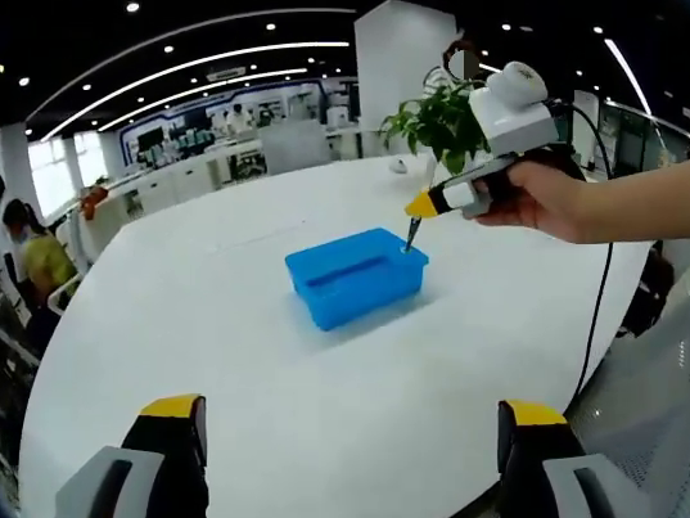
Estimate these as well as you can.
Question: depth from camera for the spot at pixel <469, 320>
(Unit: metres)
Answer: ~0.314 metres

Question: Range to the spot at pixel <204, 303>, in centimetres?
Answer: ~38.9 centimetres

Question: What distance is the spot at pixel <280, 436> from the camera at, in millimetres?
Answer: ~210 millimetres

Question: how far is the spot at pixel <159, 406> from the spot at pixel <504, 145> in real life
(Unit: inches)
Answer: ~10.7 inches

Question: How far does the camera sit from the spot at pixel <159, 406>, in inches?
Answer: ~3.0 inches

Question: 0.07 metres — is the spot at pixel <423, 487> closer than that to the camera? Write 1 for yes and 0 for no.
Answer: 0

